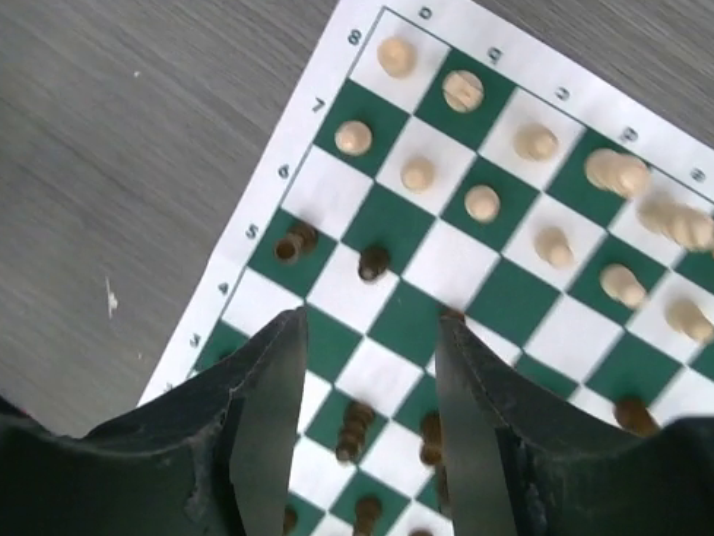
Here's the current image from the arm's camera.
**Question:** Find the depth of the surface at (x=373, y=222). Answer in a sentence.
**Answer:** In this image, the depth of the surface at (x=373, y=222) is roughly 0.292 m.

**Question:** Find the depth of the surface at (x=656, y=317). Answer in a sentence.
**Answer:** In this image, the depth of the surface at (x=656, y=317) is roughly 0.280 m.

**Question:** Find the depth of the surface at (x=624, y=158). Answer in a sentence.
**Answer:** In this image, the depth of the surface at (x=624, y=158) is roughly 0.226 m.

